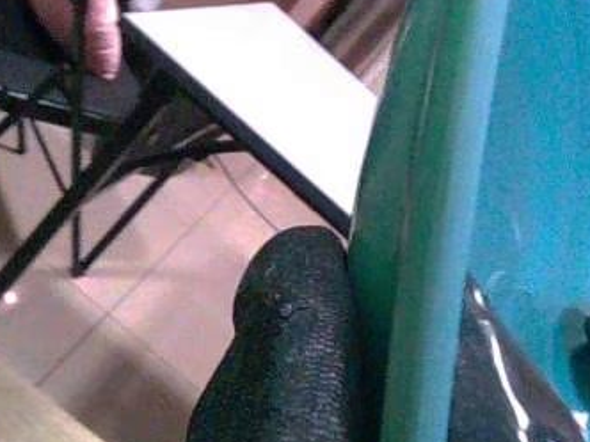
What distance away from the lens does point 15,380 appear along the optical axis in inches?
11.88

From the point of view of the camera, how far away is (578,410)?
0.659 feet

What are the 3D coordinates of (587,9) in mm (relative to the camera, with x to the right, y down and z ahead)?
(66, -48, 163)

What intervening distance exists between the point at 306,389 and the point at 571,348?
0.160 meters

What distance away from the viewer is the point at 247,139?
30.19 inches

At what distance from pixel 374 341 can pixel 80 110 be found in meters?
0.990

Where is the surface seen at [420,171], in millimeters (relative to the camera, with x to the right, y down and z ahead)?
(11, -4, 61)

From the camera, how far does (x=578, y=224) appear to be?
7.60 inches

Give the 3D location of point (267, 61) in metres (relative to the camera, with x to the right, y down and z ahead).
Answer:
(-0.034, -0.201, 0.917)

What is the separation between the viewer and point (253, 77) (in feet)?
2.824

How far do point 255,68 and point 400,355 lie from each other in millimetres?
837

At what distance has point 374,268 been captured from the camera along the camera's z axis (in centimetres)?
7.4

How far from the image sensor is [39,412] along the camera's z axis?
29.9 cm

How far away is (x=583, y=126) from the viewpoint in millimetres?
181

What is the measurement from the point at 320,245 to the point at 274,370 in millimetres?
23

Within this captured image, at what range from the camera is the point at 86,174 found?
0.813 meters
